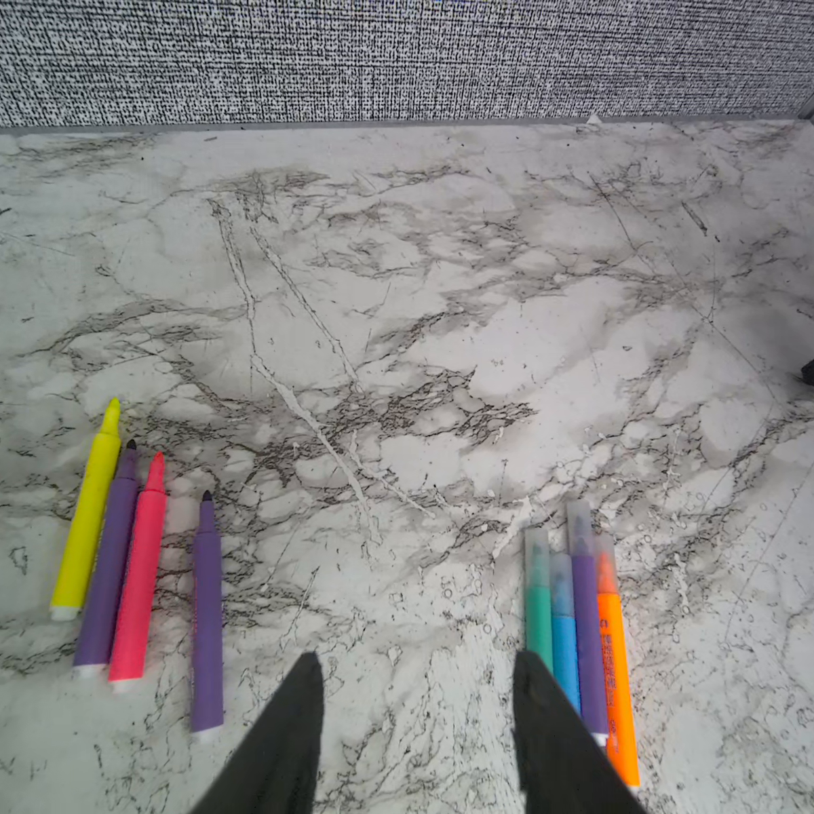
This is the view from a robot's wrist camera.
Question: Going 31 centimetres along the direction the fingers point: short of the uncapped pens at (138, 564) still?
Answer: no

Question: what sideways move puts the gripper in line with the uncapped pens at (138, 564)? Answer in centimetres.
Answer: left: 15 centimetres

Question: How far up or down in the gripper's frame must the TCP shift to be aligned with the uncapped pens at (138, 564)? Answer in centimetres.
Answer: down: 9 centimetres

